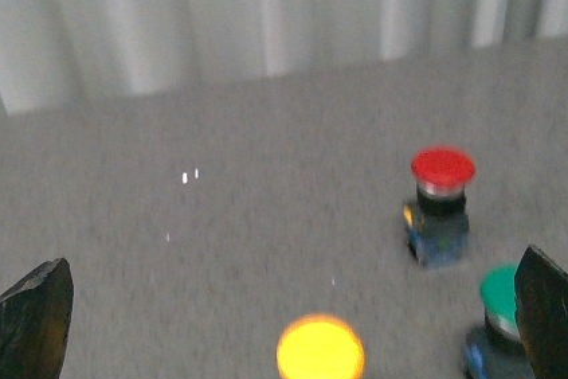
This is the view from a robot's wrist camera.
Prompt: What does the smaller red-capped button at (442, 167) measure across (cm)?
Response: About 3.6 cm.

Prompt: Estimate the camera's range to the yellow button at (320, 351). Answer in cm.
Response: About 23.5 cm from the camera.

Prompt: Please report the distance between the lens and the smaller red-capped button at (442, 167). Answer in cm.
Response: The camera is 32.7 cm from the smaller red-capped button at (442, 167).

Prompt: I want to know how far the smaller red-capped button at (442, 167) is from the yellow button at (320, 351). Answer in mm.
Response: Estimated: 151 mm.

